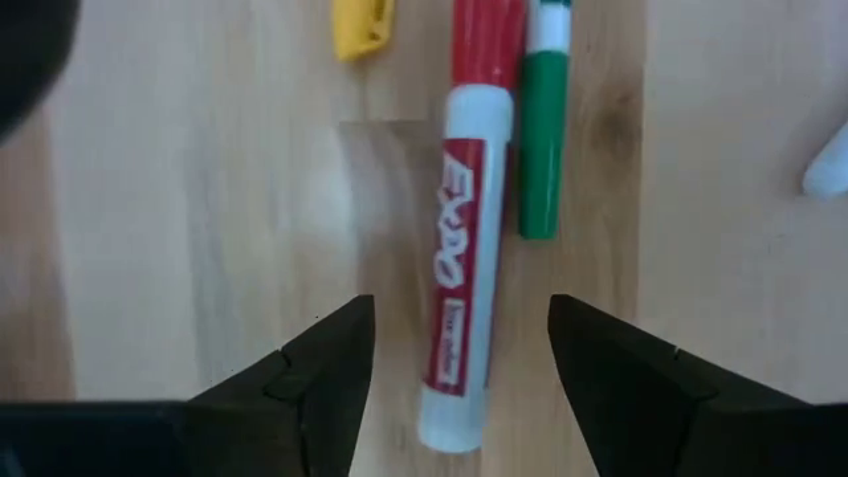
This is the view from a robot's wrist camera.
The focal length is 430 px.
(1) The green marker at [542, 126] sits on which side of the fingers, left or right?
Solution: Should be right.
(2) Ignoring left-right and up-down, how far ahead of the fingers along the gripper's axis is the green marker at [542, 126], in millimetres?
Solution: Around 14 millimetres forward.
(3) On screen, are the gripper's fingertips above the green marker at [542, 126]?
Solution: No.
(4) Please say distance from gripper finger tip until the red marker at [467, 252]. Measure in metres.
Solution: 0.017 metres in a straight line.
